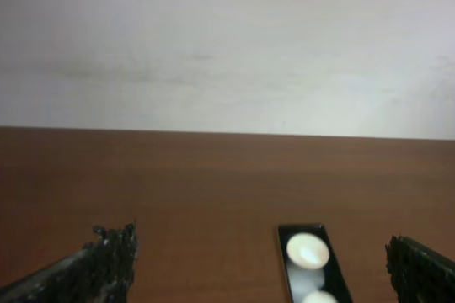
Q1. to point at the small black rectangular phone at 316,285 how must the gripper move in left right and up down
Report lengths in millimeters. Reply in plain English.
A1. Needs 58 millimetres to the right and 213 millimetres down to point at the small black rectangular phone at 316,285.

Q2. How far forward until the jaws are level with the small black rectangular phone at 316,285 (millimeters)? Tell me briefly.
A2. 150 millimetres more.

